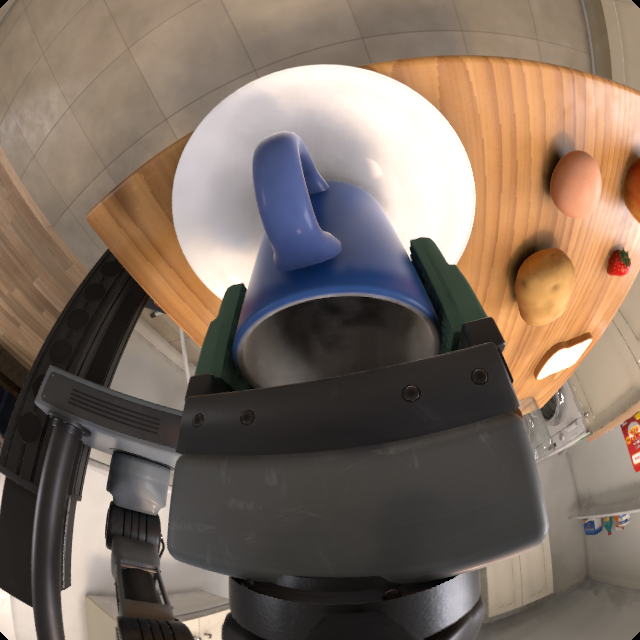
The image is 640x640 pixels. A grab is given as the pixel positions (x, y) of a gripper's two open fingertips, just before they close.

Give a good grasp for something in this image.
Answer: [[531, 165], [593, 151]]

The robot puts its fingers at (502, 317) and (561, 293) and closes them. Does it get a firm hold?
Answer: Yes

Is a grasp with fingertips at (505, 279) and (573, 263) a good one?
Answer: Yes

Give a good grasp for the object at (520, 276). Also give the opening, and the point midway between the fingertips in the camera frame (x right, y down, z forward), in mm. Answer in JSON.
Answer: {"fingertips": [[518, 316], [571, 250]], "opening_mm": 90, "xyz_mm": [214, -32, 193]}

